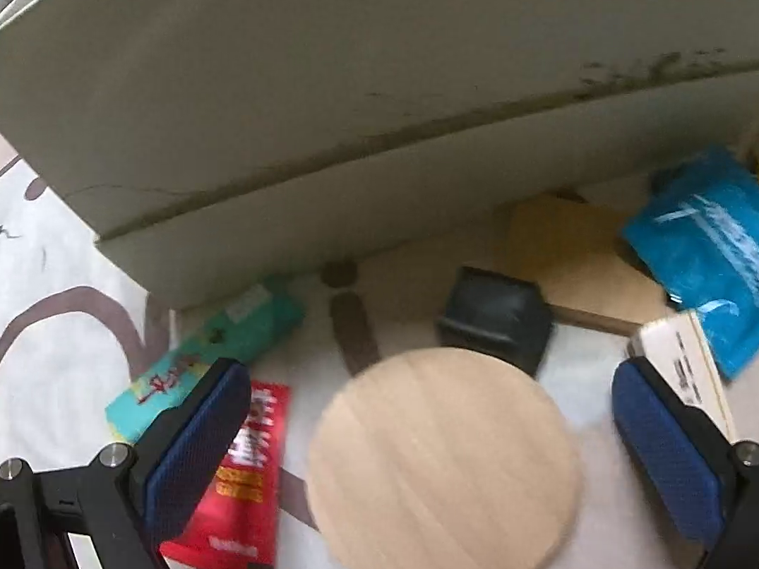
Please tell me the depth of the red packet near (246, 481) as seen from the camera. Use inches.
Roughly 4.1 in.
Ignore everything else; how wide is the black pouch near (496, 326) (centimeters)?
roughly 2.2 cm
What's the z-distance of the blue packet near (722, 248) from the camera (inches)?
Roughly 4.6 in from the viewpoint.
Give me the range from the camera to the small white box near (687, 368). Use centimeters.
10.3 cm, roughly.
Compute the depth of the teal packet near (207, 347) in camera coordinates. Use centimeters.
Estimated at 12.2 cm.
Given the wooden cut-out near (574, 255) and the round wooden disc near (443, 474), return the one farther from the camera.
It's the wooden cut-out.
